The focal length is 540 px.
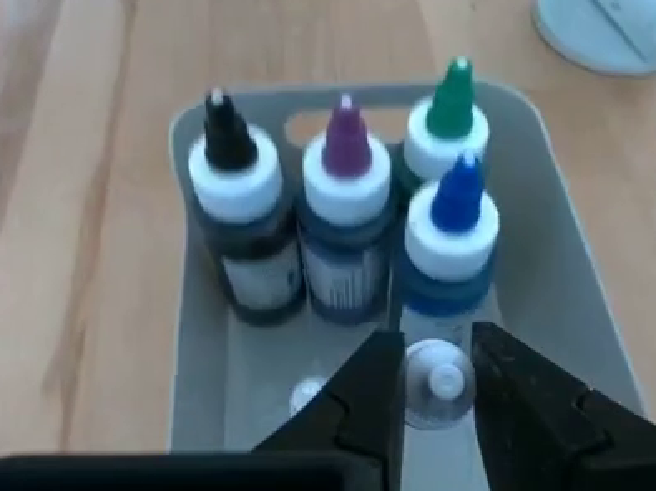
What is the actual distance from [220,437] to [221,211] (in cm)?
9.6

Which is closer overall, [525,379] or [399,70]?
[525,379]

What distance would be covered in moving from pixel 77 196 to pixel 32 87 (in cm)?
9.1

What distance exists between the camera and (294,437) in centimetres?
6.2

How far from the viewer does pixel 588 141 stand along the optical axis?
0.972 ft

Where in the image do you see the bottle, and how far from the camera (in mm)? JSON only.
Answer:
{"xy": [439, 385], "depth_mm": 92}

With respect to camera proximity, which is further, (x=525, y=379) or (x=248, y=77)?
(x=248, y=77)

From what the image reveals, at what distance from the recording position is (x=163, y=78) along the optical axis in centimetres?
33.2

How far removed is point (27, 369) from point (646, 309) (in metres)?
0.279

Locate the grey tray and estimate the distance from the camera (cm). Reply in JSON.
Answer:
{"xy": [590, 349], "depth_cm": 16.5}

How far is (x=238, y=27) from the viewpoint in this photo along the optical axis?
1.165 feet

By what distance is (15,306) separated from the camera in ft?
0.842

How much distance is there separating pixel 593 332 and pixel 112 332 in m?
0.199

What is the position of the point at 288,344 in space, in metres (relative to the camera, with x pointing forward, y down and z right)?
(0.238, 0.043, -0.017)

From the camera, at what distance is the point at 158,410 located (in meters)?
0.228

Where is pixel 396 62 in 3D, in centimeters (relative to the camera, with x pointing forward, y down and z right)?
(33.5, -11.5, 4.3)

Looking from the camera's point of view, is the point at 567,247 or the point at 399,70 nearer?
the point at 567,247

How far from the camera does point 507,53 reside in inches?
13.26

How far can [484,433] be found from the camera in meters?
0.089
